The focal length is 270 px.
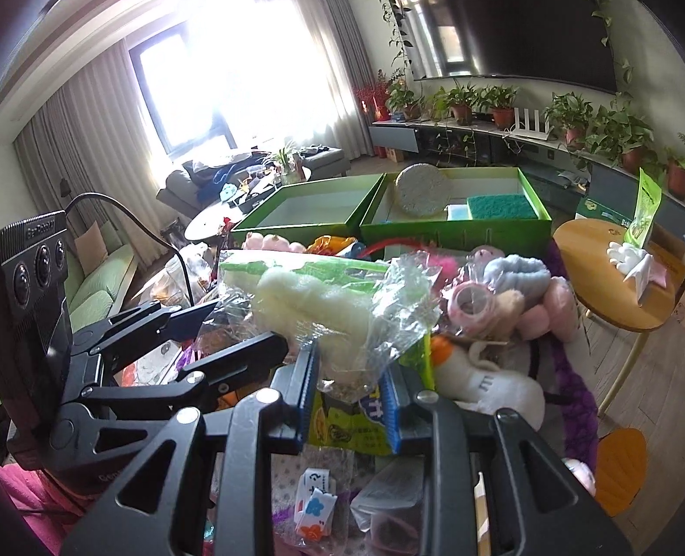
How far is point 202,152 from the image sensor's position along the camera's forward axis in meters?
2.156

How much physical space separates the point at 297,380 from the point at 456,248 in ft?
1.042

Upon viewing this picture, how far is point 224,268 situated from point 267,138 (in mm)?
2678

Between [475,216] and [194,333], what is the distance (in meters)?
0.338

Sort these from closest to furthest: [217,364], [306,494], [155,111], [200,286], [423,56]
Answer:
[217,364] → [306,494] → [200,286] → [423,56] → [155,111]

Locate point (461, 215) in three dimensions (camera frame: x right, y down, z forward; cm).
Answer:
(18.1, -9.6, 37.3)

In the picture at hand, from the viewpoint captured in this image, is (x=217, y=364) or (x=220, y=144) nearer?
(x=217, y=364)

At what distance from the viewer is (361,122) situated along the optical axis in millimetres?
2421

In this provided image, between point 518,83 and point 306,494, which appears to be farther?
point 518,83

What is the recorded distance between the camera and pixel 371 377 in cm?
10.0

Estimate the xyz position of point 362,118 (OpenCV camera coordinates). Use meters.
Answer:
(0.200, -1.621, 2.374)

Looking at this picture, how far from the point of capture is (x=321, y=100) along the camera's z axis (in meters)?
2.283

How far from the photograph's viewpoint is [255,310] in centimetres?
13.3

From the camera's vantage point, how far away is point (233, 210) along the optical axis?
48.71 inches

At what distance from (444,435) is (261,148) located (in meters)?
2.802

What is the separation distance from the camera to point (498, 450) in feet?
0.169

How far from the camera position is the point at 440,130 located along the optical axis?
162.9cm

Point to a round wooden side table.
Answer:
(589, 264)
